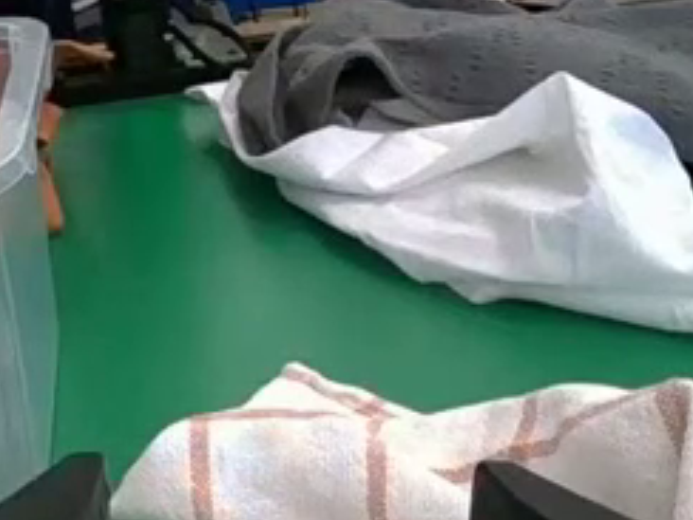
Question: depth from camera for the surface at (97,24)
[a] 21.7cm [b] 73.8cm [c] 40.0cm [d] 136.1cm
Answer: b

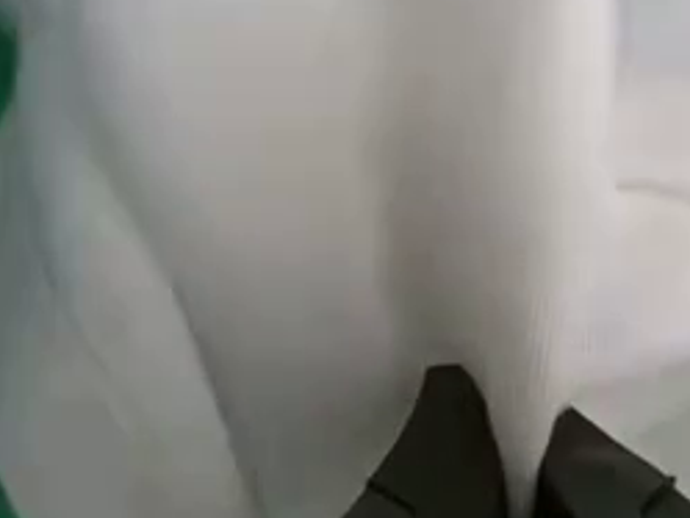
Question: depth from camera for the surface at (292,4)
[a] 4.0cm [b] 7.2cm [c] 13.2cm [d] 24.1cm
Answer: c

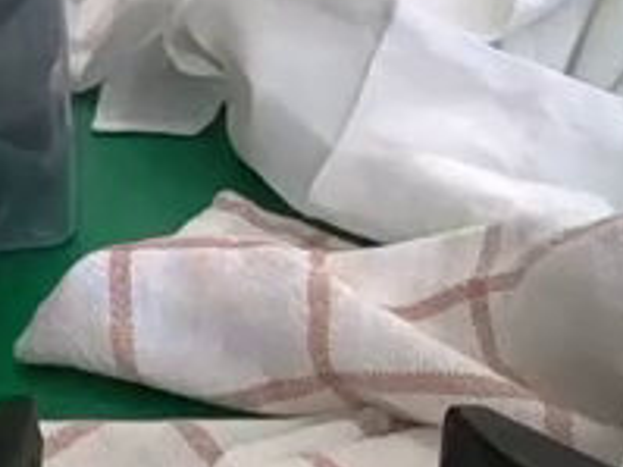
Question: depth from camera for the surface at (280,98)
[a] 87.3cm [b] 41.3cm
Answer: b

